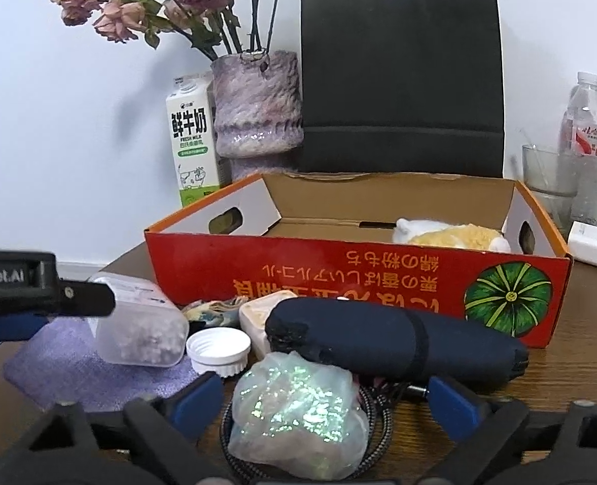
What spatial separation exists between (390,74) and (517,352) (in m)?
0.38

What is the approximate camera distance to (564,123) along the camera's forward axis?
0.44 meters

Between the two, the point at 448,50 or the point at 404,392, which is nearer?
the point at 404,392

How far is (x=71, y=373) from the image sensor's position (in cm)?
20.5

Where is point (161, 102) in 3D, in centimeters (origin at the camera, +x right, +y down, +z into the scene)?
(-27.3, -28.2, 67.8)

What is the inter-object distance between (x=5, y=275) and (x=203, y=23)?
0.48 meters

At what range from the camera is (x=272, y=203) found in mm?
508

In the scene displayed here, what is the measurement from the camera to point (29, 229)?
99.8 centimetres

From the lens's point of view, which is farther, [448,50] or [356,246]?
[448,50]

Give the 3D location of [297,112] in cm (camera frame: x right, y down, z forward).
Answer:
(-0.4, -18.6, 51.7)

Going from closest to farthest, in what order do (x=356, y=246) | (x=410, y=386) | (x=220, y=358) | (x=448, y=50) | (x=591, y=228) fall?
(x=410, y=386) → (x=220, y=358) → (x=356, y=246) → (x=591, y=228) → (x=448, y=50)

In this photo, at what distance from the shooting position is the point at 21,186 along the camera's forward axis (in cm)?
94.2

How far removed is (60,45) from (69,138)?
0.819ft

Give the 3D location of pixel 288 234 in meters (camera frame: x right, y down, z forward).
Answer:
(-0.013, -0.010, 0.476)

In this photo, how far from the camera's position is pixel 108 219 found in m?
0.84

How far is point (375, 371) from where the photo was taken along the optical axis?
0.535ft

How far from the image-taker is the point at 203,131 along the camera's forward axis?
556mm

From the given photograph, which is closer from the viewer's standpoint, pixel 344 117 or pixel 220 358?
pixel 220 358

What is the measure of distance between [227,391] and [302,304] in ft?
0.28

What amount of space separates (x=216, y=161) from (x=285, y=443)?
501 millimetres

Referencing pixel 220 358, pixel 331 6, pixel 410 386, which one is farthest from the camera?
pixel 331 6

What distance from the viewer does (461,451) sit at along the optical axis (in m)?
0.06

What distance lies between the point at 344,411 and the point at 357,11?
46.5 centimetres
